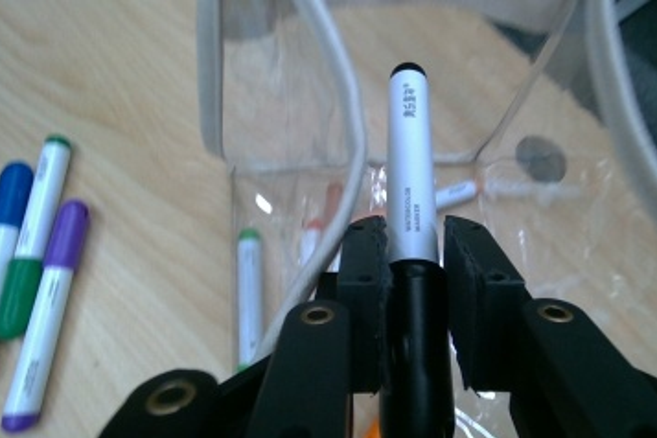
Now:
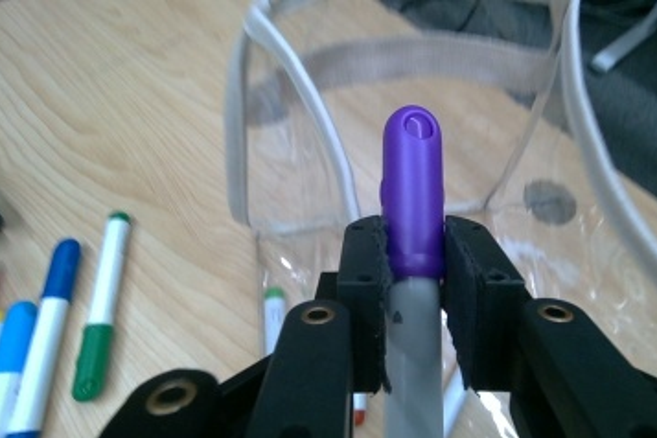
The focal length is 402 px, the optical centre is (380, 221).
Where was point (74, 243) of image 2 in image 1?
[24, 168]
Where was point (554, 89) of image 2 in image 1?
[570, 31]
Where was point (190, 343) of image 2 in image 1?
[157, 282]
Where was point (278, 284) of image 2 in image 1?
[254, 226]
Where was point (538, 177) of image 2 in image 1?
[532, 133]
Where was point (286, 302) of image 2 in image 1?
[261, 245]
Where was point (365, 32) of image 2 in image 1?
out of view
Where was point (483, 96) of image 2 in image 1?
[482, 42]
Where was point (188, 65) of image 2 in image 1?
out of view
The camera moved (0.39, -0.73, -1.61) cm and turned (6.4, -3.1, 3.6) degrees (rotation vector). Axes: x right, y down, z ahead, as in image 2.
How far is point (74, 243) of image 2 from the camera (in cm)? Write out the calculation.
In image 1: (24, 168)
Lens distortion: small
With the camera's turn undone = (24, 168) rotated by (-6.4, 3.1, -3.6) degrees = (62, 235)
Parallax in x = 62 − 74 = -12 px
Pixels from centre = 62 − 380 = -318 px
Depth = (focal length × move right − pixels from centre × move ahead) ÷ parallax = (402 × 0.39 − (-318) × (-1.61)) ÷ (-12) = (156.78 − 511.98) ÷ (-12) = -355.2 ÷ (-12) = 29.6 cm
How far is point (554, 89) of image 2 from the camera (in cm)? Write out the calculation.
In image 1: (570, 31)
Lens distortion: small
With the camera's turn undone = (570, 31) rotated by (-6.4, 3.1, -3.6) degrees = (577, 68)
Parallax in x = 577 − 554 = 23 px
Pixels from centre = 577 − 380 = 197 px
Depth = (focal length × move right − pixels from centre × move ahead) ÷ parallax = (402 × 0.39 − 197 × (-1.61)) ÷ 23 = (156.78 − (-317.17)) ÷ 23 = 473.95 ÷ 23 = 20.6 cm
